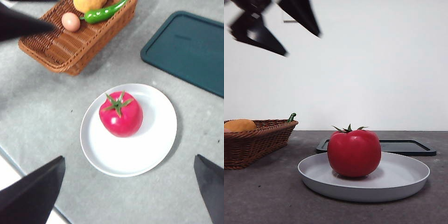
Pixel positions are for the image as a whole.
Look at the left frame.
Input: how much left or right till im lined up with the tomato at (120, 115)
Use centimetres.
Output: 1.6 cm to the left
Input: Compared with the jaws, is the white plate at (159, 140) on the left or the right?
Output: right
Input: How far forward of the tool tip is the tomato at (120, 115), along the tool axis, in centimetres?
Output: about 22.6 cm
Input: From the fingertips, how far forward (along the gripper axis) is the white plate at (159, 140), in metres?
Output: about 0.231 m
